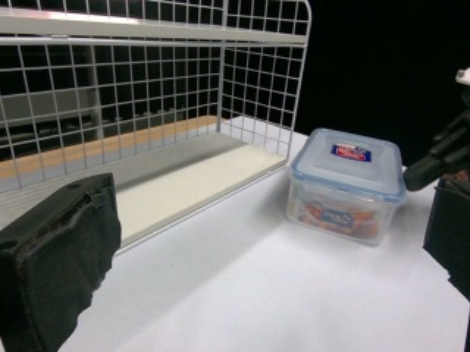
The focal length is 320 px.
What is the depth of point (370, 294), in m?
0.287
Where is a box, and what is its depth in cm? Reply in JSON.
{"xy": [347, 184], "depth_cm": 33.8}
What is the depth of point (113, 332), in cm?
22.9
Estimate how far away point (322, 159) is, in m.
0.388
